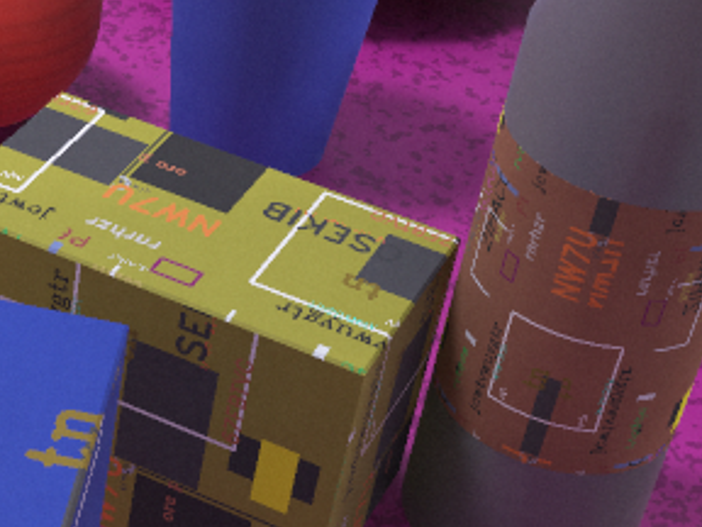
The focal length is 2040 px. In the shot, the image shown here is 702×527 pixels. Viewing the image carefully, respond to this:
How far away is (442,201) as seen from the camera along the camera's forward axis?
2.133 ft

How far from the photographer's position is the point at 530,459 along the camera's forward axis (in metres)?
0.487

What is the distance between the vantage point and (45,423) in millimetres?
376

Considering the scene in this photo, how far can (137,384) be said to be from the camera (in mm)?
472

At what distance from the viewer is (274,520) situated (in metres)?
0.477
